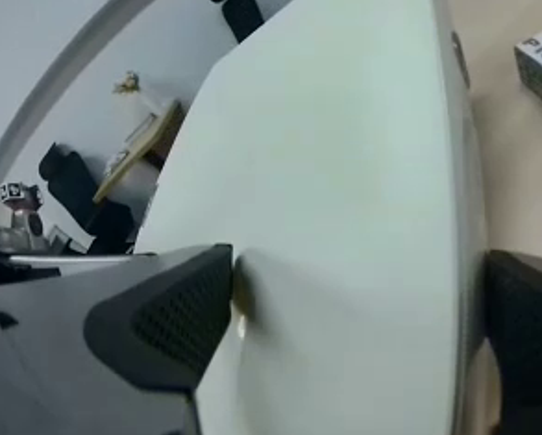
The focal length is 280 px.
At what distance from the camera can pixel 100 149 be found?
6.434 feet

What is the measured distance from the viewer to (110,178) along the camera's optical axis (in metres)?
1.561

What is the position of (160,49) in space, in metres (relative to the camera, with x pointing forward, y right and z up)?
(1.554, -0.762, 0.984)

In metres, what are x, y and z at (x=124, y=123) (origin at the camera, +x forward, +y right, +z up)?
(1.858, -1.042, 0.579)

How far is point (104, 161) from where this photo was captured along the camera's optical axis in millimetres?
2031

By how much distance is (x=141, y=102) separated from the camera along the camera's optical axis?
5.820 feet

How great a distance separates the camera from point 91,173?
2077 millimetres

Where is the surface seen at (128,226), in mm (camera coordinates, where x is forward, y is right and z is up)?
(2064, -1013, -107)

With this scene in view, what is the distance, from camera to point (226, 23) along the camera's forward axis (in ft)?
4.864

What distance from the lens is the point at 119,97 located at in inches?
68.19

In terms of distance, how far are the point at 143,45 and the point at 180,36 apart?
247mm

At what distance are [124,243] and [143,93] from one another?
41.18 inches

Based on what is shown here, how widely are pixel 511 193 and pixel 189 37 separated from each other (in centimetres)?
188.3

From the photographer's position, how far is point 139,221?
217.7 centimetres

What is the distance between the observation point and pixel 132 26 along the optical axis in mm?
1442

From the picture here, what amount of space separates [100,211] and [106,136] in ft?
1.724
